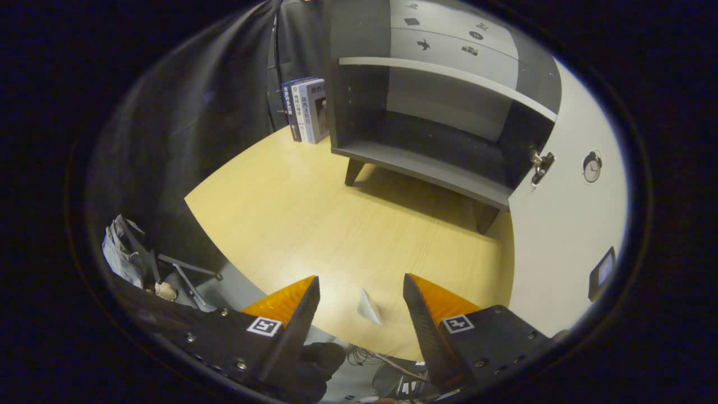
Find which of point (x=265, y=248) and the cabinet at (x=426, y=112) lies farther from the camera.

the cabinet at (x=426, y=112)

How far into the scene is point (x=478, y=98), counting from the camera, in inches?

12.3 in

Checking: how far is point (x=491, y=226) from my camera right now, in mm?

330 mm

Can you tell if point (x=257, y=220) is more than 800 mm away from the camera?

no

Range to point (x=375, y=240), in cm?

32.2 cm

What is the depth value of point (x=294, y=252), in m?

0.305 m

